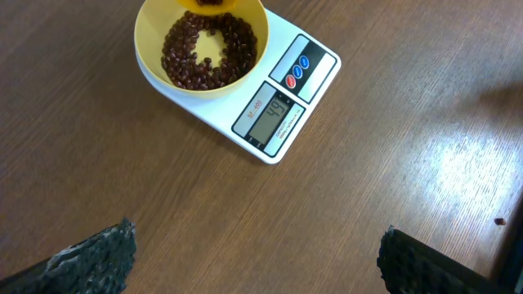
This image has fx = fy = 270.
> Before approaching the pale yellow bowl at pixel column 160, row 12, how far must I move horizontally and vertically to be lined up?
[A] right: 0.10 m, up: 0.08 m [B] left: 0.10 m, down: 0.08 m [C] left: 0.10 m, up: 0.08 m [D] right: 0.10 m, down: 0.08 m
C
> Robot, how far forward along the gripper's pointing direction is the pale yellow bowl at pixel column 160, row 12 from your fingertips?
[A] 0.22 m [B] 0.37 m
A
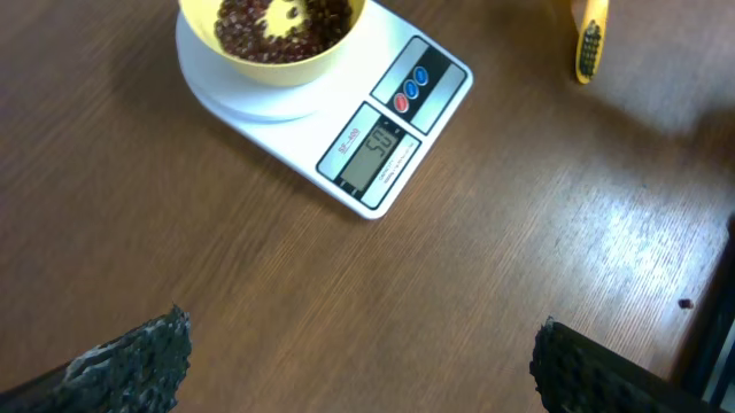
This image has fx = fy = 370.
> Before approaching the pale yellow bowl at pixel column 287, row 73, how far must I move horizontally and vertically to be lined up?
[A] right: 0.05 m, down: 0.04 m [B] left: 0.05 m, down: 0.04 m [C] left: 0.05 m, up: 0.04 m [D] right: 0.05 m, up: 0.04 m
C
> Robot, how far forward along the gripper's pointing direction is the pale yellow bowl at pixel column 287, row 73 from your fingertips?
[A] 0.07 m [B] 0.18 m [C] 0.11 m [D] 0.04 m
B
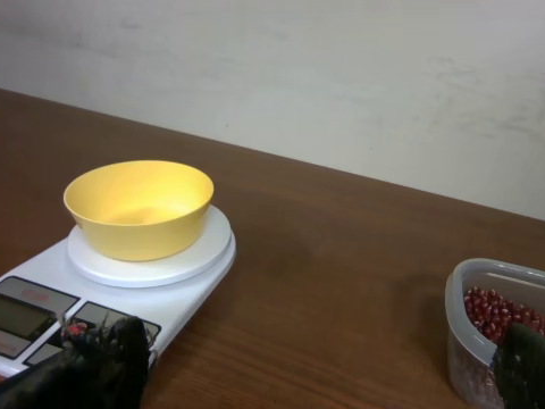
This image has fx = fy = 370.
> Robot, how far forward along the gripper's pointing direction is the scale at pixel column 82, row 285 from your fingertips?
[A] 0.29 m [B] 0.17 m
B
